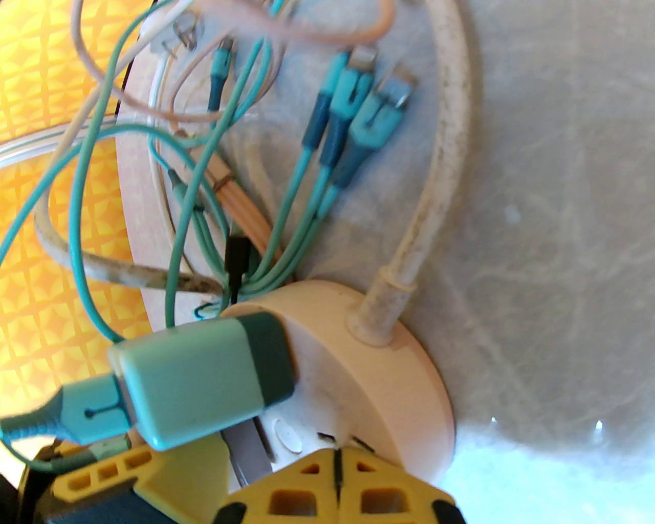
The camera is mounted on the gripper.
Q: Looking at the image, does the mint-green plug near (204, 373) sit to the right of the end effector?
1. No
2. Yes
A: 1
